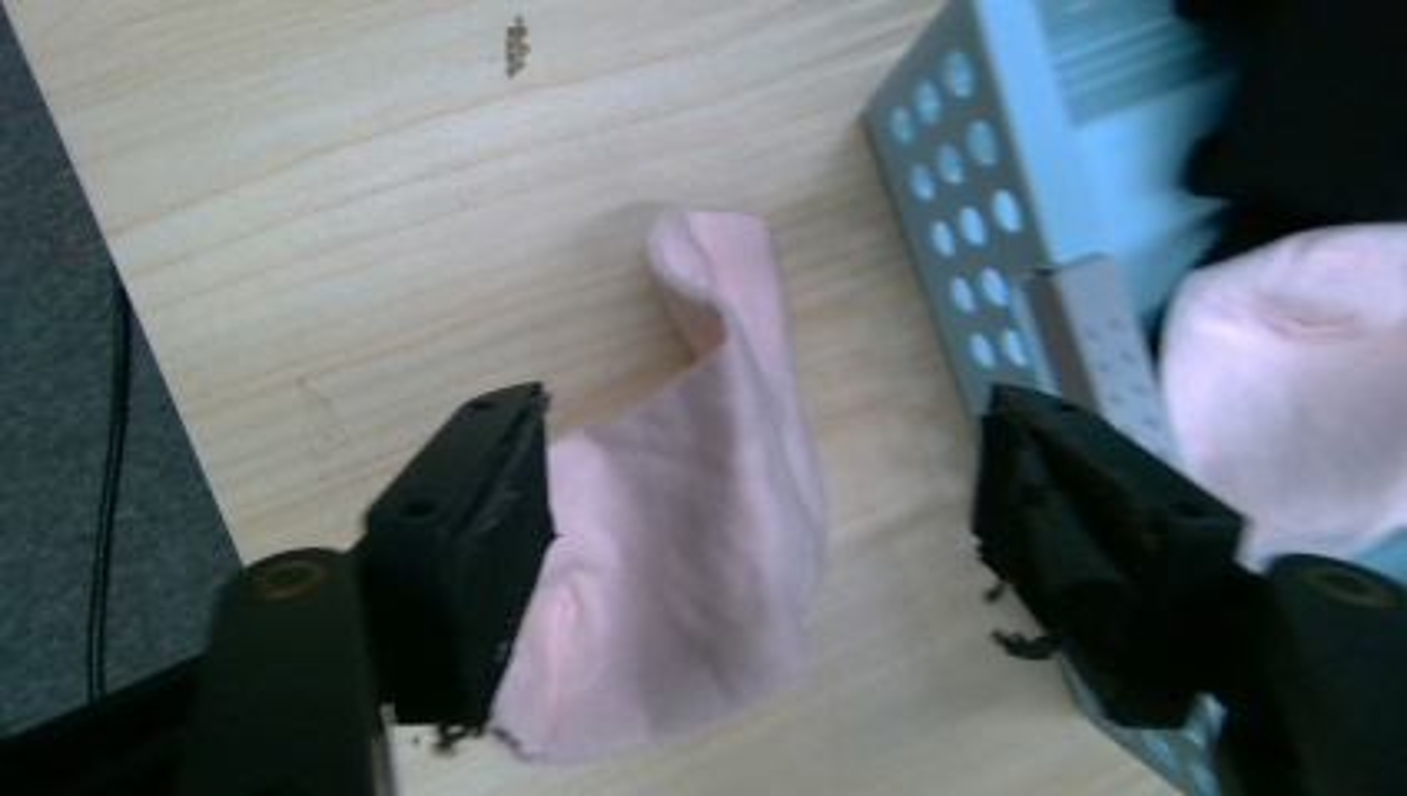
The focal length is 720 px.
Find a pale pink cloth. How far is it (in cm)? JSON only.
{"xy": [662, 638], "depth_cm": 18.9}
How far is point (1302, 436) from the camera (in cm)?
18.6
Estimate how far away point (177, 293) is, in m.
0.177
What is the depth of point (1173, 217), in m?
0.211
